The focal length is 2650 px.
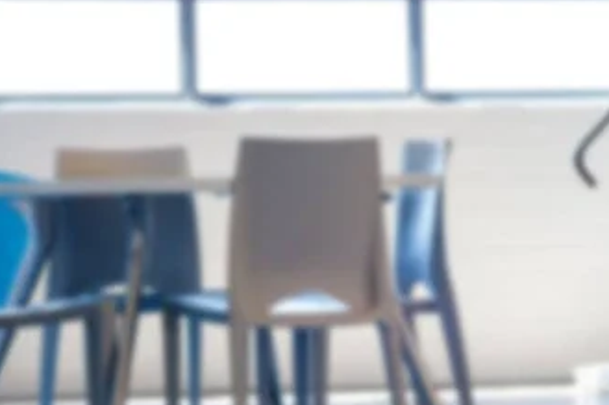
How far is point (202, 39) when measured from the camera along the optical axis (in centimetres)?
1086

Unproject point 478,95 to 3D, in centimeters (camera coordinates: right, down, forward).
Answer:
(73, -45, 1109)

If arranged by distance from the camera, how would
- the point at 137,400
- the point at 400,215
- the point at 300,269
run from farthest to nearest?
the point at 137,400 → the point at 400,215 → the point at 300,269

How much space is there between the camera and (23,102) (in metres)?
10.7

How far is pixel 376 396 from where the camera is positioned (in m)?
10.2

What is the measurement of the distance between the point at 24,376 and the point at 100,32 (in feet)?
4.72

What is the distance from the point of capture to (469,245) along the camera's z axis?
1077 cm

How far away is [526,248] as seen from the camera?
425 inches

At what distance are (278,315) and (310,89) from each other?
15.9 ft

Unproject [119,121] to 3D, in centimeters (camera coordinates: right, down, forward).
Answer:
(-73, -32, 1052)

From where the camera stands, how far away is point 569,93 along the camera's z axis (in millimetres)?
11087

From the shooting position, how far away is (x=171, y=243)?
752 centimetres

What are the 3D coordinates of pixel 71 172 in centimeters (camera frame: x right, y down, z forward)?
(-67, -8, 761)

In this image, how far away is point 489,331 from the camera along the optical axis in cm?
1074

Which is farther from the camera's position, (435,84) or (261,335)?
(435,84)

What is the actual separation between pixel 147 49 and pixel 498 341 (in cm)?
186

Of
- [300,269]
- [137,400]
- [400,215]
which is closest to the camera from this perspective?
[300,269]

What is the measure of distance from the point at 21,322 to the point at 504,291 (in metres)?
4.62

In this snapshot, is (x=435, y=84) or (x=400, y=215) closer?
(x=400, y=215)

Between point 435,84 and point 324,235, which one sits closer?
point 324,235

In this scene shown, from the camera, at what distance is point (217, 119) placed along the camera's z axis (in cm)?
1059

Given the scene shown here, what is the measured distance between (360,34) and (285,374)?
4.85ft

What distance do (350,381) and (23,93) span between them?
1754mm
